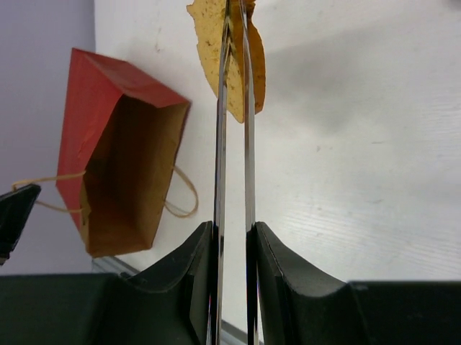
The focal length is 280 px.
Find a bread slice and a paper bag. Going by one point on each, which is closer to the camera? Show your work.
Bread slice: at (207, 12), depth ≈ 16.8 cm
Paper bag: at (125, 118), depth ≈ 62.1 cm
Compare the depths: 16.8 < 62.1
Closer: bread slice
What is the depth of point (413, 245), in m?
0.258
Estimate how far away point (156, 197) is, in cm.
55.3
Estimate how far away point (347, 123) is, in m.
0.294
